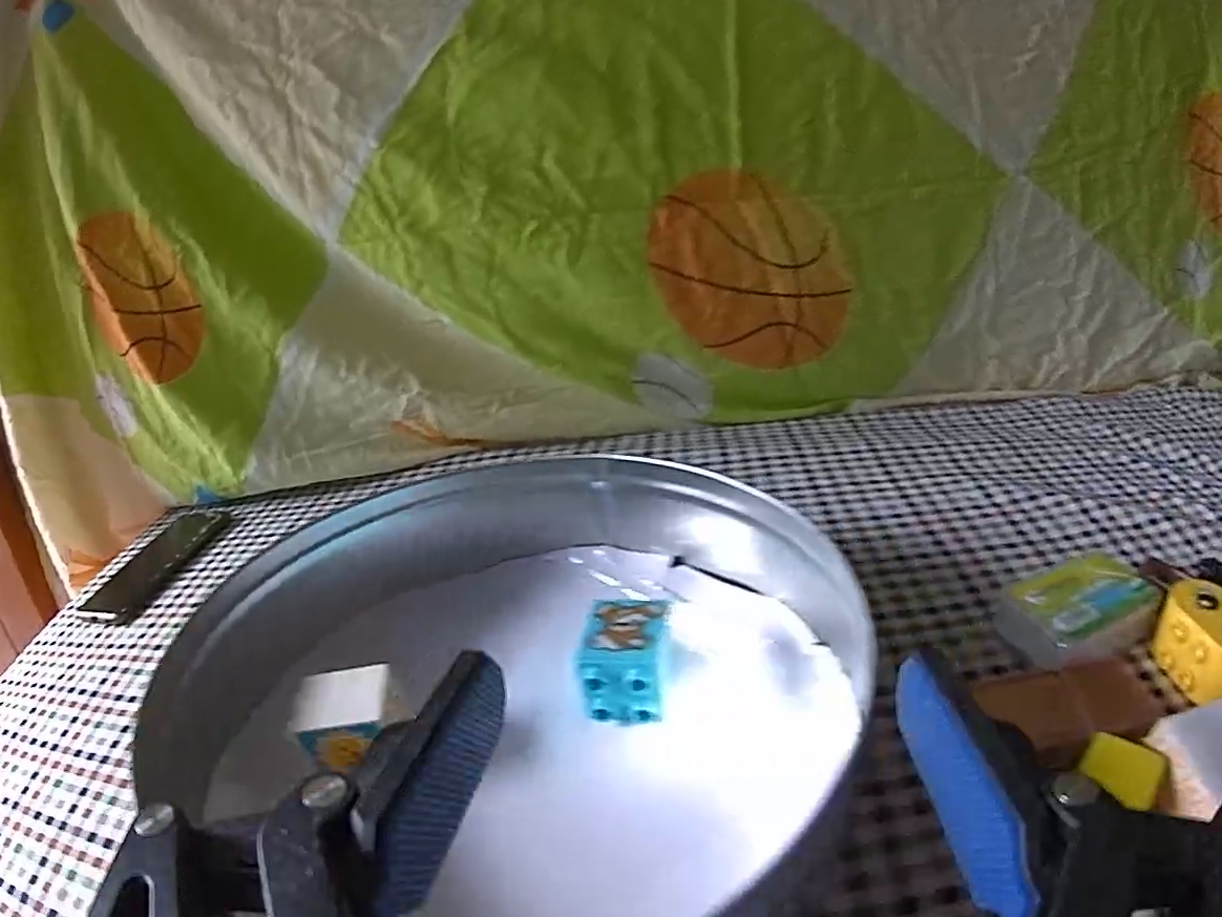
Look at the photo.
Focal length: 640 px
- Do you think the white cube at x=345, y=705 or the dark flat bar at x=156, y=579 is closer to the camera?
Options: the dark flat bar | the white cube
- the white cube
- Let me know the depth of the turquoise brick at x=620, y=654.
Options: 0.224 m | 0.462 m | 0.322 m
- 0.224 m
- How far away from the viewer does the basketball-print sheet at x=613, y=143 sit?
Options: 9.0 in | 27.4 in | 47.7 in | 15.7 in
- 15.7 in
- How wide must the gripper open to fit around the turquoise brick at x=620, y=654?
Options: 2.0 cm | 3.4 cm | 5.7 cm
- 3.4 cm
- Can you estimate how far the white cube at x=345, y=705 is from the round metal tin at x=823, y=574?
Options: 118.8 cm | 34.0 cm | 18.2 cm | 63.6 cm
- 18.2 cm
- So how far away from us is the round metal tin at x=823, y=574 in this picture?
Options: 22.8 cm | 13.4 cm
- 22.8 cm
